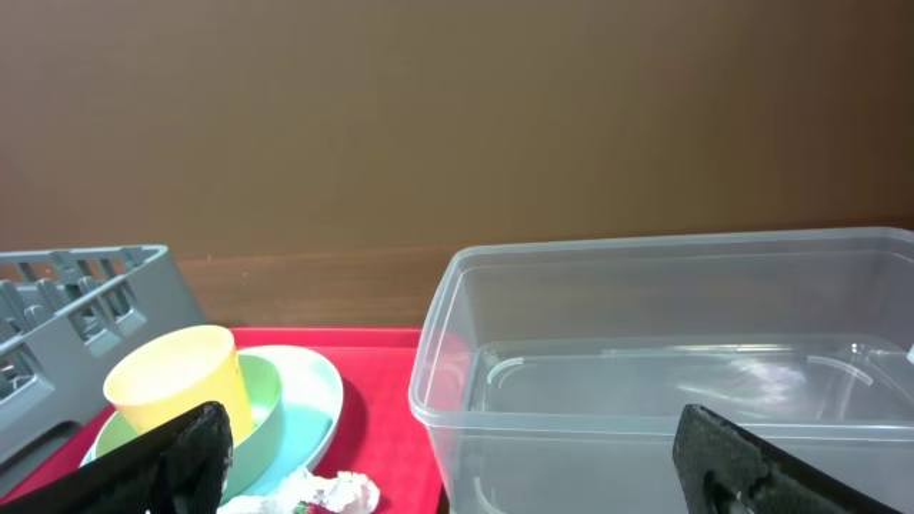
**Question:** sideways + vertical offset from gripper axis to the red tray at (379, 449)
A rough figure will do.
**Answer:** 2 in to the left; 7 in down

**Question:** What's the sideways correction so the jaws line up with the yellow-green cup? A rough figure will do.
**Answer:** 7 in to the left

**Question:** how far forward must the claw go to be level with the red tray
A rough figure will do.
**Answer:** 6 in

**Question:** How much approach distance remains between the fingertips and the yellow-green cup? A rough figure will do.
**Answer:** 6 in

